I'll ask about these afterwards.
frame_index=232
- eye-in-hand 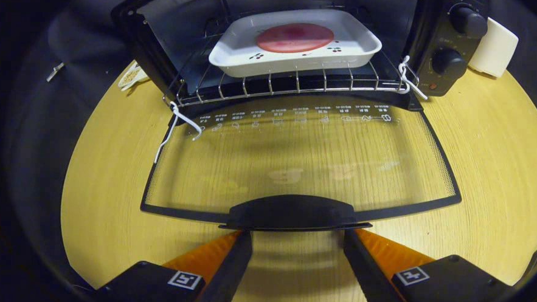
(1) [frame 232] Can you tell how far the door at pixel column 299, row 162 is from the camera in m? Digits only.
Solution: 0.188
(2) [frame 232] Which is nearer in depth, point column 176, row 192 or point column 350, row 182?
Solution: point column 350, row 182
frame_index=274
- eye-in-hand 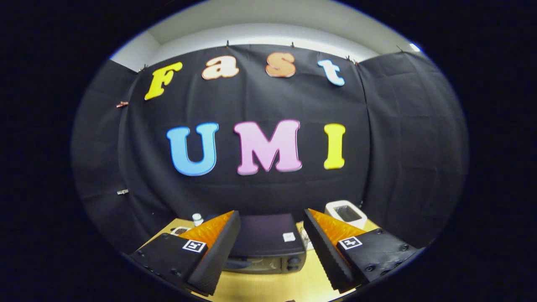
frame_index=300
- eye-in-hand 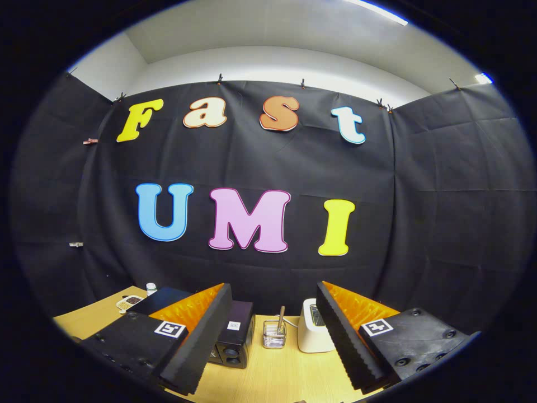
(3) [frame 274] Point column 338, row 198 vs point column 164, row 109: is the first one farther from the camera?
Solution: Yes.
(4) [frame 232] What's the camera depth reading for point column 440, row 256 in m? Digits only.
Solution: 0.106
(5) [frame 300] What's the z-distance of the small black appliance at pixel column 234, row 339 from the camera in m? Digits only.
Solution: 0.300
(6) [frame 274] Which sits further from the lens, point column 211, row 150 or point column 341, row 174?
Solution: point column 341, row 174
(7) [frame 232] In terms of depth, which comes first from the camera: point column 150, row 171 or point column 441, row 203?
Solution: point column 441, row 203
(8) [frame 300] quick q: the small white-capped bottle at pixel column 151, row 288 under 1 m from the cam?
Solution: Yes.
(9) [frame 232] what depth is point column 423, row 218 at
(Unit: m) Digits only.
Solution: 0.131
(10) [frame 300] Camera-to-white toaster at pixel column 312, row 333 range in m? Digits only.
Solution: 0.377
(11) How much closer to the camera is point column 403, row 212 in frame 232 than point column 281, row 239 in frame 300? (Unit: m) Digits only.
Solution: 0.677
